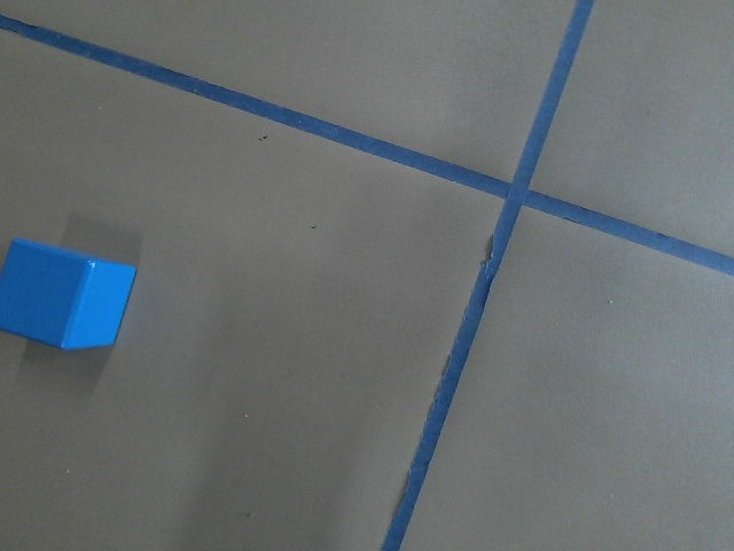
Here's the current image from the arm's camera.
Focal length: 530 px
Give me the depth of pixel <131, 33>. Tell me briefly. Somewhere near 34.3 centimeters.
Does pixel <556, 339> fall at a range of less than 20 centimeters from the camera? No.
Where along the depth axis is pixel <180, 179>, counting from the camera? Tell me briefly. I'd estimate 33.5 centimeters.
How far would I have to move to get from pixel <382, 499> to pixel <131, 33> in a straight line? Tell me briefly. roughly 33.3 centimeters
